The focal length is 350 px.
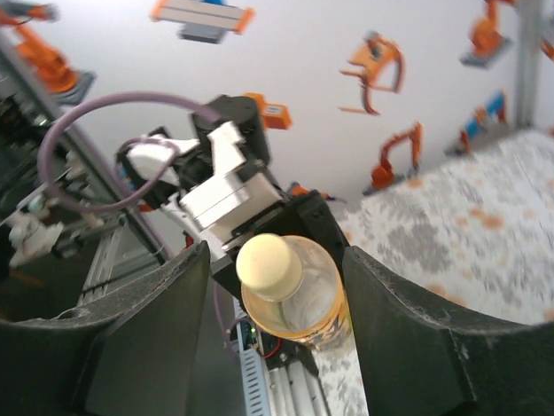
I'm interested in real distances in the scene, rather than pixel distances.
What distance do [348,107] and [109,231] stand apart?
92.5cm

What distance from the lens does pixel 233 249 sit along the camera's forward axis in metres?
0.272

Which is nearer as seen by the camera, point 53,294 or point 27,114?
point 27,114

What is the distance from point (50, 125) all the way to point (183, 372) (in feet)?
2.460

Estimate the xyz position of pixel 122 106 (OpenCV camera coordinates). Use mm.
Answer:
(-324, -212, 729)

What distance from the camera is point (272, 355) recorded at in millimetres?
633

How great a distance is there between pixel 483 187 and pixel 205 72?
0.662 meters

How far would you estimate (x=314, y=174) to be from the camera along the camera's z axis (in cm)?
90.8

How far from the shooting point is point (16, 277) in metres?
2.509

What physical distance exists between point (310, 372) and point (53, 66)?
0.741 metres

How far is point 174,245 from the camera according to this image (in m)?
0.947

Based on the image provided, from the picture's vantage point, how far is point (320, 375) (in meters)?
0.586

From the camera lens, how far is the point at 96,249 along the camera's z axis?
120.2 cm

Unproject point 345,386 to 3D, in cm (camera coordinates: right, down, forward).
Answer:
(11.0, 28.7, 55.7)

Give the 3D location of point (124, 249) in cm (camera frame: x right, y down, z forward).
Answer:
(-48.4, 13.2, 110.7)

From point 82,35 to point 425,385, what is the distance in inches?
30.99

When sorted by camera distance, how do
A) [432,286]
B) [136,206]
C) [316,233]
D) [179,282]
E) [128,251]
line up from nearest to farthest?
1. [179,282]
2. [316,233]
3. [432,286]
4. [136,206]
5. [128,251]

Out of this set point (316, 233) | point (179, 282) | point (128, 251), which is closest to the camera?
point (179, 282)

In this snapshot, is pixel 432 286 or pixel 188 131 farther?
pixel 188 131

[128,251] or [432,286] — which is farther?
[128,251]

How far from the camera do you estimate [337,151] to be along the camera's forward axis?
0.882 meters

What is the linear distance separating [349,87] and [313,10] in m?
0.184

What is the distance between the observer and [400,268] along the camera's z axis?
69.3 centimetres
